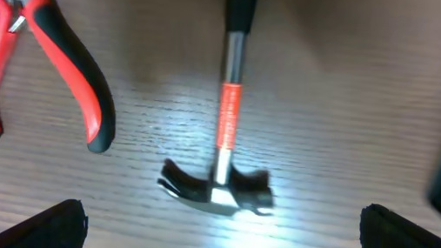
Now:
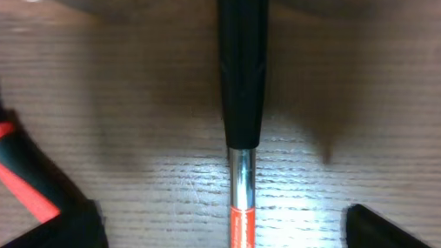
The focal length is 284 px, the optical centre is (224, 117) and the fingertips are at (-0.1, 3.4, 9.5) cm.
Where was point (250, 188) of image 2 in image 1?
[240, 66]
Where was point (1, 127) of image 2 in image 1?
out of view
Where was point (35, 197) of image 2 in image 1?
[65, 60]
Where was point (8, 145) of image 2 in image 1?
[47, 15]
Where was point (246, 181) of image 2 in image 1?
[237, 59]
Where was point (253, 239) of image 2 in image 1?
[237, 112]
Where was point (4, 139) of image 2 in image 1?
[45, 8]
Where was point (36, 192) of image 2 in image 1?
[67, 60]
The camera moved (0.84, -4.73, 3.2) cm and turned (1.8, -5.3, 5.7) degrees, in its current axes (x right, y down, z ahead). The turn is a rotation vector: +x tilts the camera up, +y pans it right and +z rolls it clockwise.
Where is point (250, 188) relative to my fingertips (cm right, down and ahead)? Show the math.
Same point in image 1: (240, 66)
Lens distortion: small
Corrected for the turn = (240, 66) rotated by (-1.8, 5.3, -5.7) degrees = (262, 72)
Disparity in y = 72 - 188 = -116 px
Pixels from centre = 72 - 117 = -45 px
Depth = (focal length * move down - pixels from centre * move ahead) / disparity = (284 * (-4.73) - (-45) * 3.2) / (-116) = (-1343.32 - (-144)) / (-116) = -1199.32 / (-116) = 10.3 cm
Right of the camera = (x - centre x) * depth / focal length = (250 - 224) * 10.3 / 284 = 0.9 cm
Down from the camera = (y - centre y) * depth / focal length = (188 - 117) * 10.3 / 284 = 2.6 cm
Offset = (right, down, depth) - fingertips = (0.9, 2.6, 10.3) - (-0.1, 3.4, 9.5) = (1.0, -0.8, 0.8) cm
Between the fingers? maybe
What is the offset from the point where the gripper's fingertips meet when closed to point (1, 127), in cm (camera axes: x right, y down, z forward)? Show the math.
Same point in image 1: out of view, so can't triangulate
Depth by eye: about 10.7 cm
Right of the camera = (x - centre x) * depth / focal length = (1 - 224) * 10.7 / 284 = -8.4 cm
Down from the camera = (y - centre y) * depth / focal length = (127 - 117) * 10.7 / 284 = 0.4 cm
Offset = (right, down, depth) - fingertips = (-8.4, 0.4, 10.7) - (-0.1, 3.4, 9.5) = (-8.3, -3.0, 1.2) cm
Between the fingers? no
